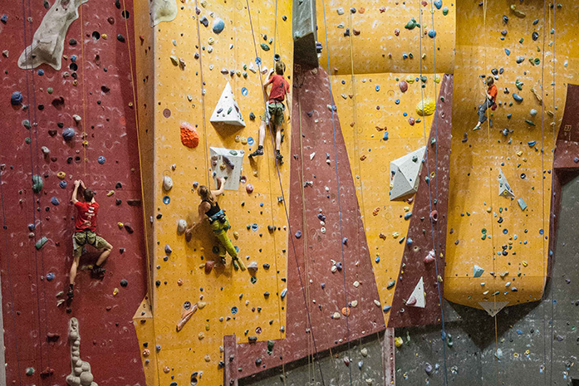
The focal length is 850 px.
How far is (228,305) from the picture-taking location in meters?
9.07

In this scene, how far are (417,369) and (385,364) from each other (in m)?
0.74

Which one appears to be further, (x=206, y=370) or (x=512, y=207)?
(x=512, y=207)

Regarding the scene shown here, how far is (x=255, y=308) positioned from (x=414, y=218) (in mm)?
2894

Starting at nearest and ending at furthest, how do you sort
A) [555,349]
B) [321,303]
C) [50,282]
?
[50,282] → [321,303] → [555,349]

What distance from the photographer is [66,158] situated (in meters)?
8.26

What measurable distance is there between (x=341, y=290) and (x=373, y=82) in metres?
2.69

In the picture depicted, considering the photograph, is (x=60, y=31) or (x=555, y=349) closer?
(x=60, y=31)

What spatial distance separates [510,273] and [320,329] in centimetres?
334

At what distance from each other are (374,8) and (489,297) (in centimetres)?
444

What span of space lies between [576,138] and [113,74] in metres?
6.83

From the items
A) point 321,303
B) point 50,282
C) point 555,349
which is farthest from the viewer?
point 555,349

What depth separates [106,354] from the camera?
8340 millimetres

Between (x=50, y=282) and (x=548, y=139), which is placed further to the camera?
(x=548, y=139)

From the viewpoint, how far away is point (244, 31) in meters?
9.27

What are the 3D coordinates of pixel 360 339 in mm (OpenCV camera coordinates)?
(899, 1847, 10802)

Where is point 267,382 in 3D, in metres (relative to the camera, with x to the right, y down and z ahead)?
(-0.25, 2.10, 9.52)

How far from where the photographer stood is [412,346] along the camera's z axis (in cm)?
1158

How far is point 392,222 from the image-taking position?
11.1 metres

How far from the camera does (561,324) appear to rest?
1222 cm

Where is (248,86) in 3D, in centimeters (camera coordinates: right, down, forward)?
(-45, -117, 927)

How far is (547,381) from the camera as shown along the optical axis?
12317 mm

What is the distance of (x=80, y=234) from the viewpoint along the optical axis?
8.06 metres
